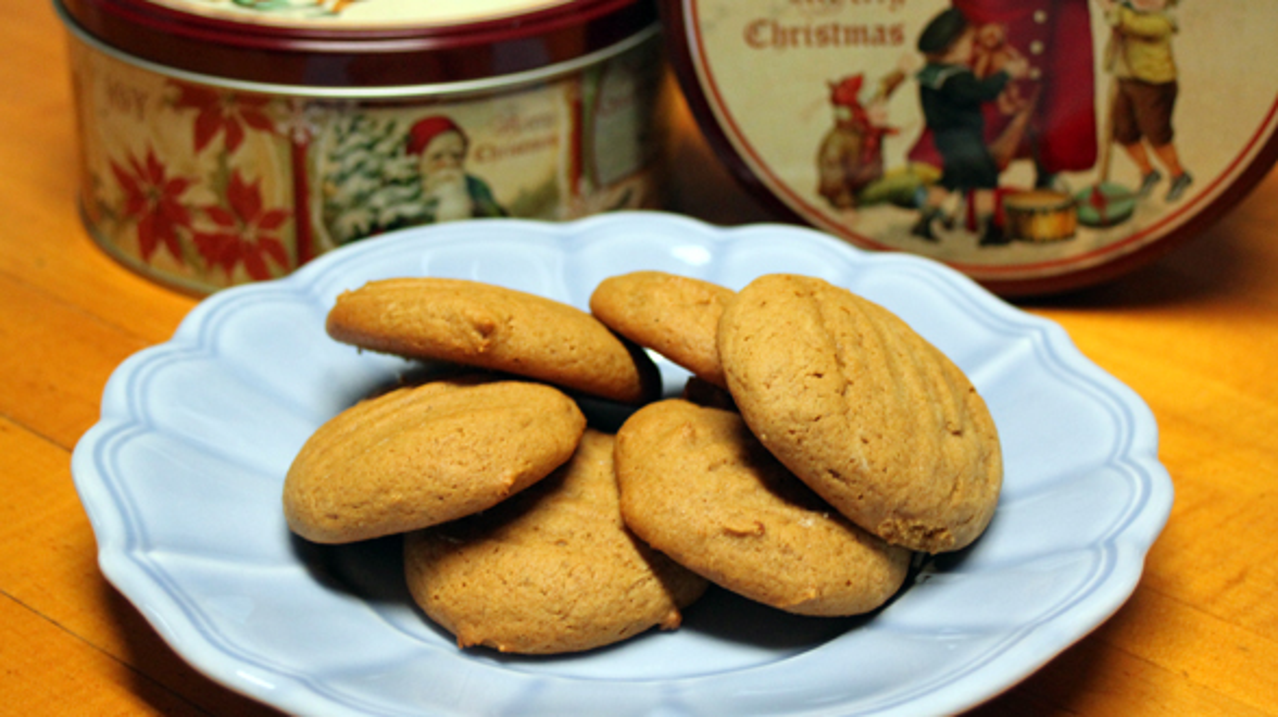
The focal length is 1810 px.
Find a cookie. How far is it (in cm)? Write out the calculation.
Pixel: (492, 335)
Edges: (340, 300), (657, 374)
Size in the image = sqrt((657 - 340)^2 + (374 - 300)^2) = 326 px
Physical size: about 6.4 cm
Depth = focal length * physical size / size in the image = 1810 * 6.4 / 326 = 35.5 cm
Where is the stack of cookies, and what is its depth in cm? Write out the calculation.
Pixel: (677, 474)
Edges: (292, 468), (996, 448)
Size in the image = sqrt((996 - 292)^2 + (468 - 448)^2) = 704 px
Physical size: about 13.3 cm
Depth = focal length * physical size / size in the image = 1810 * 13.3 / 704 = 34.2 cm
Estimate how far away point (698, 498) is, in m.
0.336
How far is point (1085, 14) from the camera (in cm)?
43.2
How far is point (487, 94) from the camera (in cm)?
42.9
